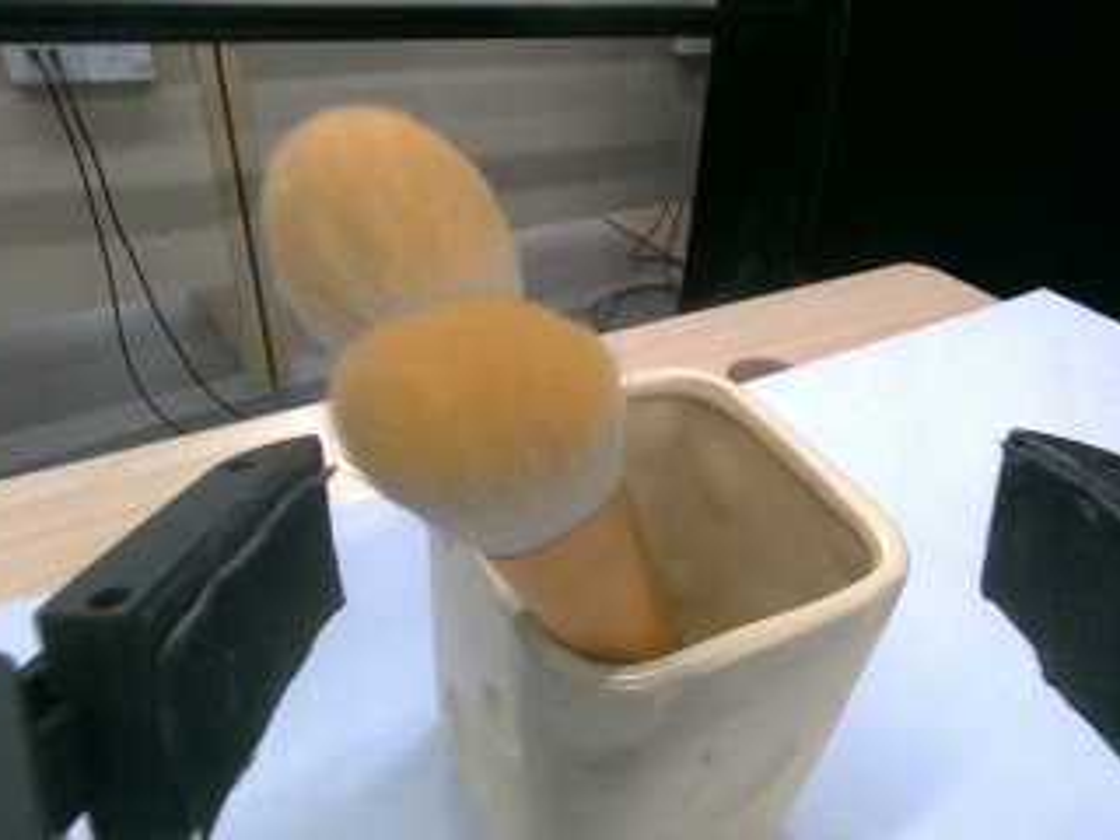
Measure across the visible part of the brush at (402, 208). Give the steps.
Actual span ≈ 3.7 cm
Edges: (272, 247), (484, 185)
Apparent span = √((484 − 272)² + (247 − 185)²) = 221 px
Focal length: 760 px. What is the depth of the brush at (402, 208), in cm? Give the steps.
Depth = focal length × actual span / apparent span = 760 × 3.7 / 221 = 12.7 cm
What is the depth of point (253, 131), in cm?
120.6
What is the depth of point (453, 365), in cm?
8.4
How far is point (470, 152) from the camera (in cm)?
145.1
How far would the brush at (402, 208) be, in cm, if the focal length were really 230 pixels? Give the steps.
Depth = focal length × actual span / apparent span = 230 × 3.7 / 221 = 3.9 cm
